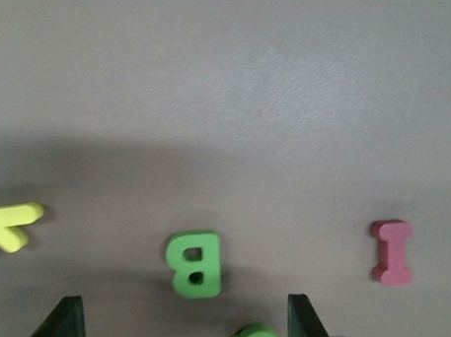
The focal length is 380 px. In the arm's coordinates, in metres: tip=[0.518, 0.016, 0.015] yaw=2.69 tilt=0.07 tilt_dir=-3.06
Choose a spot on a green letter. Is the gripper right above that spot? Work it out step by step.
Green letter: pixel (192, 253)
Spot straight below the gripper: (186, 289)
Error right in the image ≈ 0.004 m
Error up in the image ≈ 0.015 m
Image right, in the arm's axes = (cos(yaw), sin(yaw)) = (cos(2.69), sin(2.69)) = (-0.900, 0.436)
Image up, in the arm's axes = (-sin(yaw), cos(yaw)) = (-0.436, -0.900)
Move = error right × image right + error up × image up = 0.004 × (-0.900, 0.436) + 0.015 × (-0.436, -0.900) = (-0.010, -0.012) m
New position = tip + move = (0.518, 0.016) + (-0.010, -0.012) = (0.508, 0.004) m
Length of the move = √((-0.010)² + (-0.012)²) = 0.016 m
Lined up (within 0.02 m)? 0.016 < 0.02, so yes
